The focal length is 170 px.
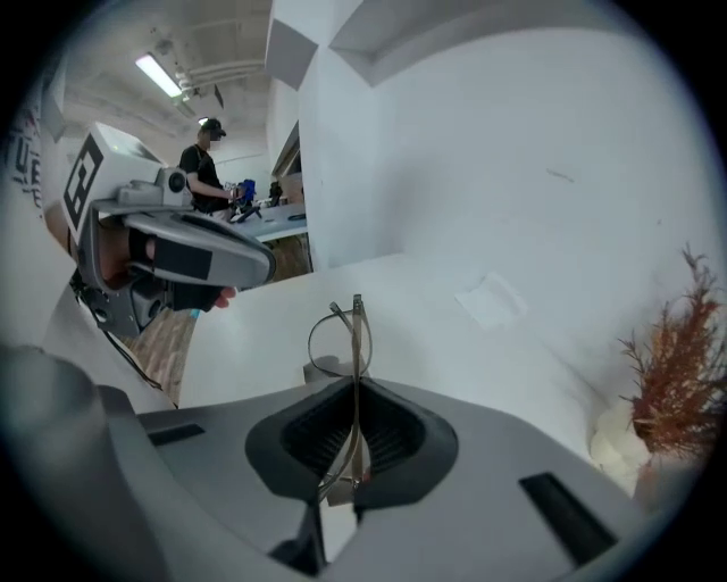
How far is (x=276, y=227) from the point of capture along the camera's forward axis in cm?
95.7

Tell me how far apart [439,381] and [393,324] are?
0.12 meters

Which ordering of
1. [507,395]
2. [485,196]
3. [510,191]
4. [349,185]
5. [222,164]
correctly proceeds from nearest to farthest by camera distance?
[507,395] < [510,191] < [485,196] < [349,185] < [222,164]

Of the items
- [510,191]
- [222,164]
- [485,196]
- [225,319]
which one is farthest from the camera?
[222,164]

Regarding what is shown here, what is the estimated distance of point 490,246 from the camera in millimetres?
297

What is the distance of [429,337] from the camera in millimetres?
274

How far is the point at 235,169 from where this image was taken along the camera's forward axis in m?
3.32

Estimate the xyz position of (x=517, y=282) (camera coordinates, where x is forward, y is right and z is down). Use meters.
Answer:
(0.263, 0.296, -0.017)

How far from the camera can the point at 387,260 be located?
497 millimetres

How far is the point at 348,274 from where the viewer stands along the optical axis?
436 millimetres

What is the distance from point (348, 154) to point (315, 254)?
1.767ft

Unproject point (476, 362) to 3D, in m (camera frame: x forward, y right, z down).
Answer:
(0.228, 0.177, 0.110)

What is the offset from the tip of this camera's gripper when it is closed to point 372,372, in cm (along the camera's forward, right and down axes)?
(12.1, 2.0, 6.0)

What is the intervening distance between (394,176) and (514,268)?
42.5cm

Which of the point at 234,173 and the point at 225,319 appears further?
the point at 234,173

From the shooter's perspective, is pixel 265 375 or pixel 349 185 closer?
pixel 265 375

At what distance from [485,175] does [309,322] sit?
440 millimetres

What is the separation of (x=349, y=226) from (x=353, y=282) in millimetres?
349

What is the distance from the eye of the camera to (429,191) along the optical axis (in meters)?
0.39

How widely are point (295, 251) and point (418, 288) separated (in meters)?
2.22

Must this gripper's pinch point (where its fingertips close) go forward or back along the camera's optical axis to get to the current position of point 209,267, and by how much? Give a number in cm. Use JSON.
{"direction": "back", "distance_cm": 2.0}

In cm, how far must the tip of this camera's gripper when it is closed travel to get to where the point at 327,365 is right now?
14.5

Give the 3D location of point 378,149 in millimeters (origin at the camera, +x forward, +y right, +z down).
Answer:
(488, 55, -486)

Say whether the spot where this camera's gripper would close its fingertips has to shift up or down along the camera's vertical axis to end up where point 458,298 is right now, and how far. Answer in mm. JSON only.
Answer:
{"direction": "up", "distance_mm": 38}

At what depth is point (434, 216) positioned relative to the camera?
0.40 m

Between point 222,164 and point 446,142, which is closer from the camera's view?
point 446,142

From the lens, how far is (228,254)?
0.09 metres
